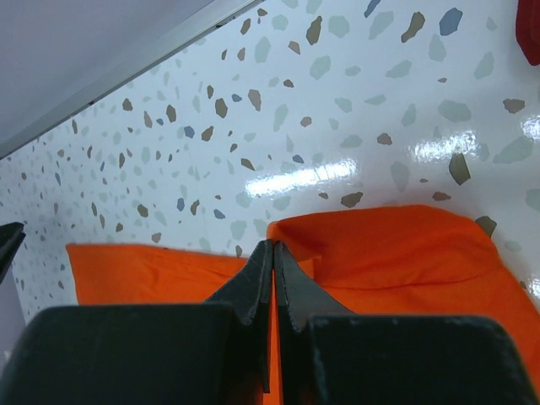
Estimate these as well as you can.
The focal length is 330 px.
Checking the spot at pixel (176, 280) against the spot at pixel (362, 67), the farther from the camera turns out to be the spot at pixel (176, 280).
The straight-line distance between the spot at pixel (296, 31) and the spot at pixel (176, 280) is 29cm.
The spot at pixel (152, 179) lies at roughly 39cm from the camera.
